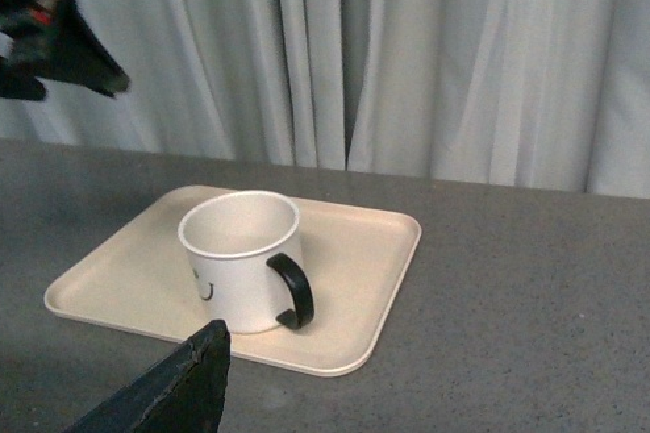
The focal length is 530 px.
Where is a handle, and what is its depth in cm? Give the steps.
Location: (294, 319)
Edge pixels: (285, 254), (298, 328)
Size in pixels = √((298 − 285)² + (328 − 254)²) = 75 px
Real size ≈ 6.2 cm
Depth = focal length × real size ÷ size in pixels = 530 × 6.2 ÷ 75 = 43.8 cm
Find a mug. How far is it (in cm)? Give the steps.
Location: (241, 241)
Edge pixels: (234, 192), (255, 332)
Size in pixels = √((255 − 234)² + (332 − 192)²) = 142 px
Real size ≈ 12.5 cm
Depth = focal length × real size ÷ size in pixels = 530 × 12.5 ÷ 142 = 46.7 cm
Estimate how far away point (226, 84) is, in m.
0.696
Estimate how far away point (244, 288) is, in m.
0.413
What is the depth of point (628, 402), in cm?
37.9
